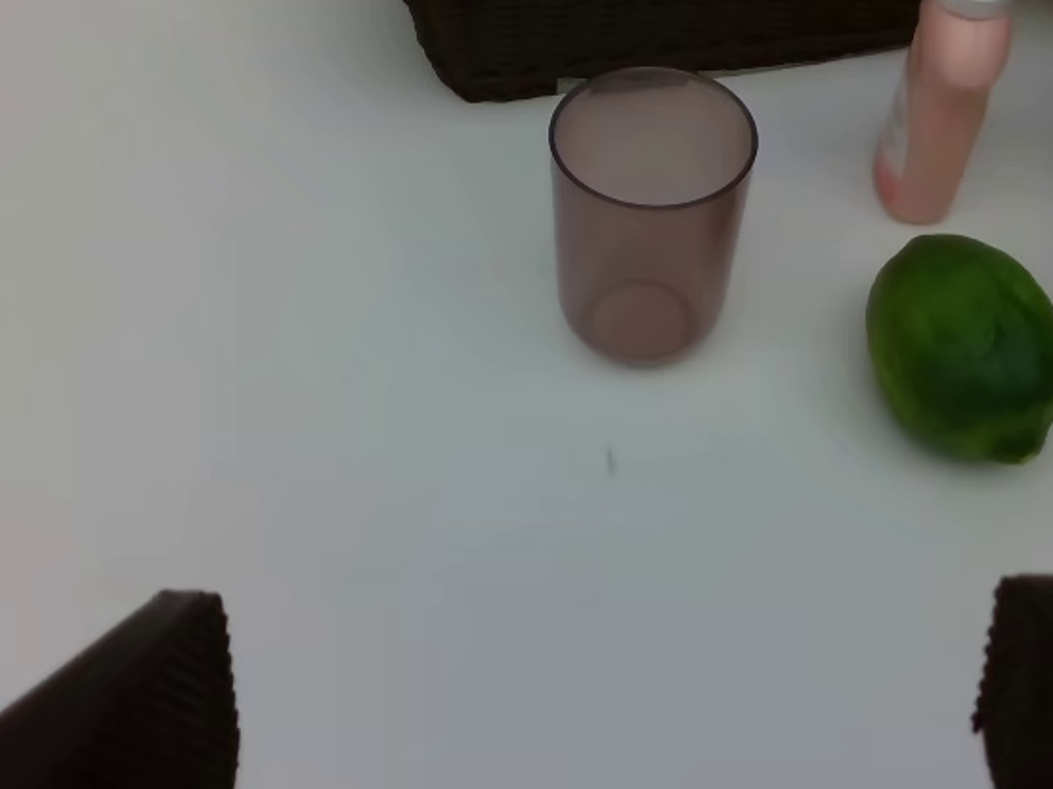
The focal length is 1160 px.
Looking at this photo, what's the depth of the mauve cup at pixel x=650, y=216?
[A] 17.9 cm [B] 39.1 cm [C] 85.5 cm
[B] 39.1 cm
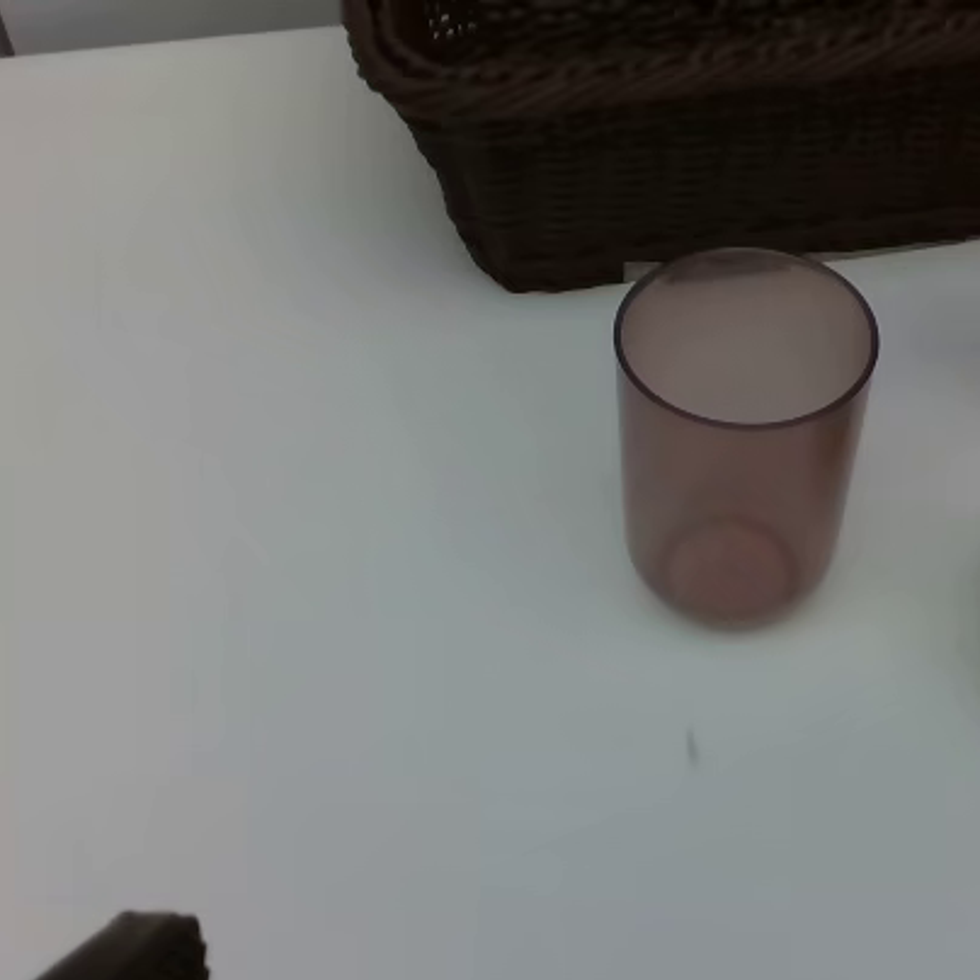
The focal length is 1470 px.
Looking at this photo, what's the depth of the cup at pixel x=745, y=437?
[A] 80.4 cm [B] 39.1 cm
[B] 39.1 cm
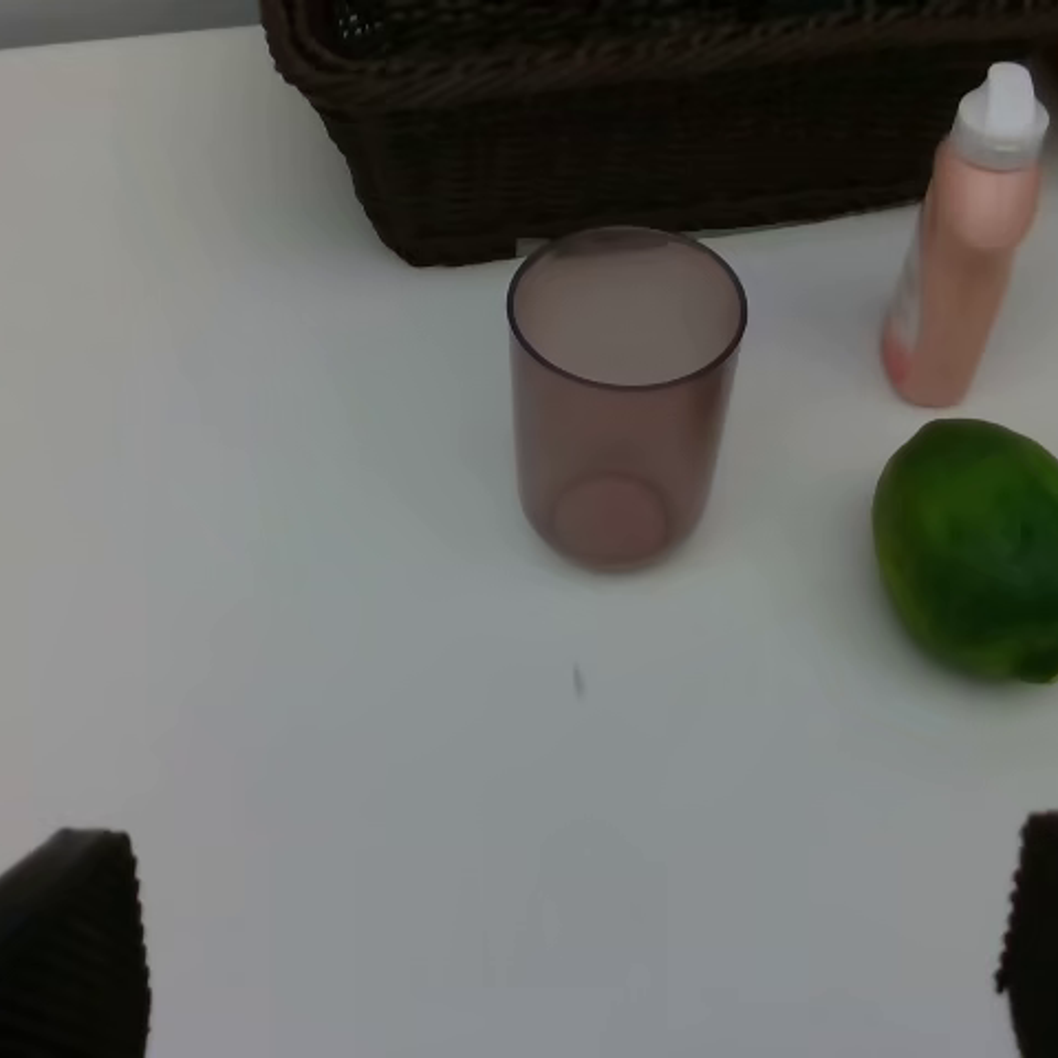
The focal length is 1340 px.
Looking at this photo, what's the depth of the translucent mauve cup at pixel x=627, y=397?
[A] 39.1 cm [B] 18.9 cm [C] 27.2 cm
[A] 39.1 cm
